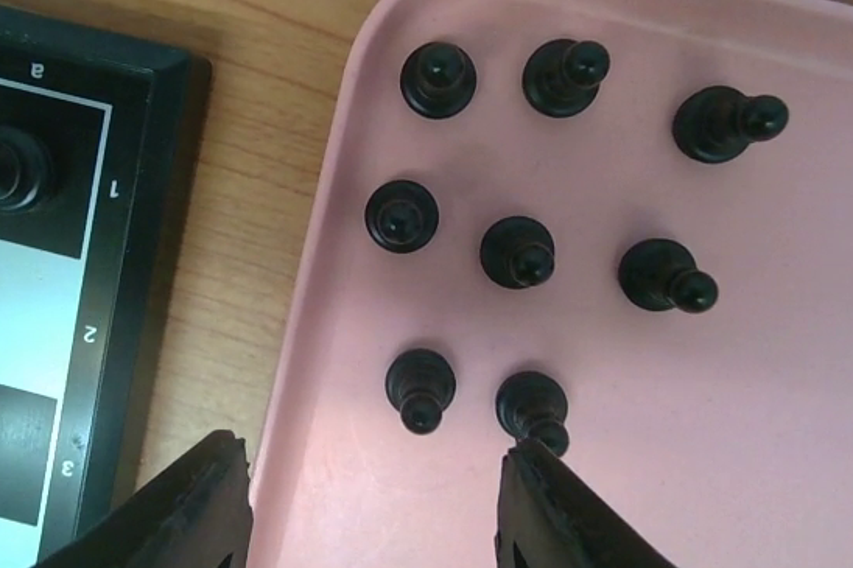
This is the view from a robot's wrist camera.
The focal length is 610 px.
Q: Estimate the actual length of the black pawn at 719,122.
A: 21 mm
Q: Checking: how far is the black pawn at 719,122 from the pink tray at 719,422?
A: 67 mm
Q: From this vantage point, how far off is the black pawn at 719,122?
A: 116 mm
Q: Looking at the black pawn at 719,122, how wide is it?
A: 14 mm
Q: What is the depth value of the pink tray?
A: 136 mm
